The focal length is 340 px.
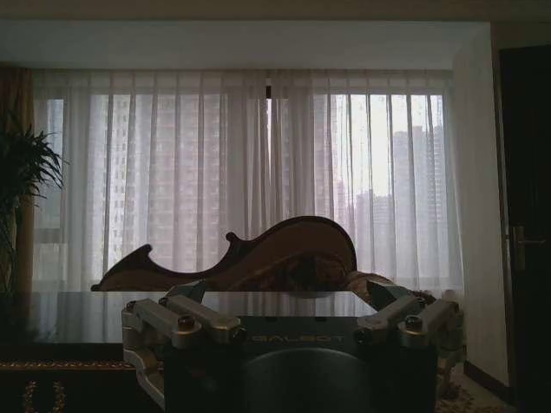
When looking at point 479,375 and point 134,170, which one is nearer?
point 479,375

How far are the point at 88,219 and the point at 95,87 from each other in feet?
3.642

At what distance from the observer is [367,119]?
287.8 cm

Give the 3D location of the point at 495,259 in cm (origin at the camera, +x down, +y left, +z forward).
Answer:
(31.1, -128.0, 197.0)

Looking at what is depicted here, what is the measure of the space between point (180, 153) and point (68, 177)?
942mm

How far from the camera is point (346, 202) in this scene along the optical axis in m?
2.823

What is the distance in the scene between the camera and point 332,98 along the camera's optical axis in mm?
2897

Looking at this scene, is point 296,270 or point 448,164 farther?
point 448,164

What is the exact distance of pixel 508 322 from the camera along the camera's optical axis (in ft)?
6.112

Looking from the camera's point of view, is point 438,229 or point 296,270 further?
point 438,229

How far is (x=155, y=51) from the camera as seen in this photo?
237.7 centimetres

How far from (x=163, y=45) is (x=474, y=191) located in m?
2.271

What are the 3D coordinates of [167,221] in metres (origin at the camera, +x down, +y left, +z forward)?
(0.125, 0.878, 2.753)

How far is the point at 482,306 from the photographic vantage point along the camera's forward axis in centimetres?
211.2

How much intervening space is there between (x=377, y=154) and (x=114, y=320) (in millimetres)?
2574

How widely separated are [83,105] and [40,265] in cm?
136.2

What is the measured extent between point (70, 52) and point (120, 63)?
1.083ft

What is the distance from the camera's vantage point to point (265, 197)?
2.796m

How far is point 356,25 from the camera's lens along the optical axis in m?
2.042

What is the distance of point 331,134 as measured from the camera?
2.870m

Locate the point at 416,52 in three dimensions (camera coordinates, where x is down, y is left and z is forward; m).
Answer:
(-1.090, -0.999, 2.401)
